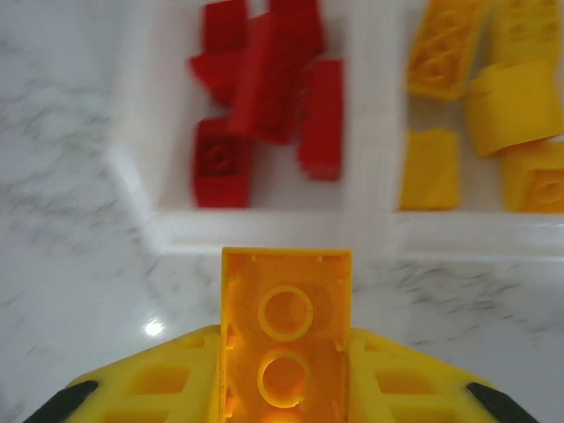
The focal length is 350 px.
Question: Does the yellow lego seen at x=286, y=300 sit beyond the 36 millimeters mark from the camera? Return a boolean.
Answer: True

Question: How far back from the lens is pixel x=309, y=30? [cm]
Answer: It's roughly 19.5 centimeters from the lens.

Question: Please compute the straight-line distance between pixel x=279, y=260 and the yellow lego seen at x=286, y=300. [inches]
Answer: I get 0.4 inches.

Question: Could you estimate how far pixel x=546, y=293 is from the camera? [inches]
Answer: It's about 7.3 inches away.

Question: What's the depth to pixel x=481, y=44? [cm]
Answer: Estimated at 21.0 centimeters.

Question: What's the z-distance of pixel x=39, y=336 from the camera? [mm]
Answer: 232 millimeters.

